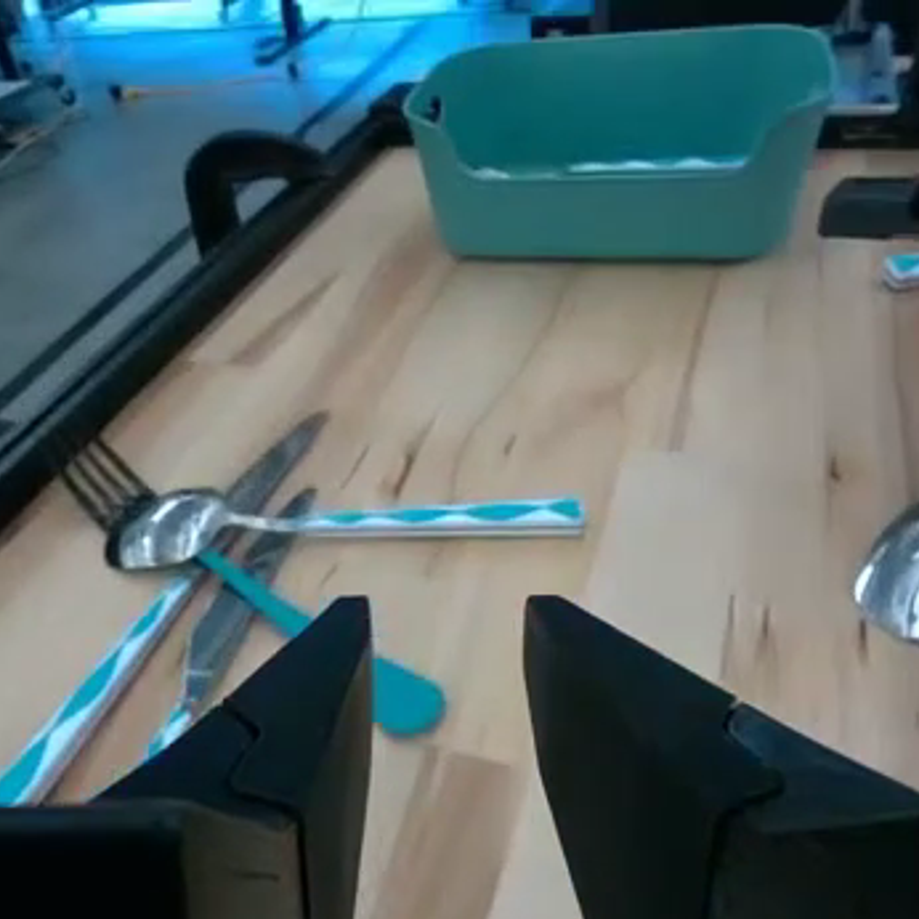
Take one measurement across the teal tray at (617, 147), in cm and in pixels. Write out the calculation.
Real span: about 18.7 cm
Opposite edges: (415, 143), (814, 143)
Span in pixels = 814 - 415 = 399 px
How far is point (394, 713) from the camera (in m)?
0.249
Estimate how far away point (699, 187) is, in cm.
40.8
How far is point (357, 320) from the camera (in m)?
0.435
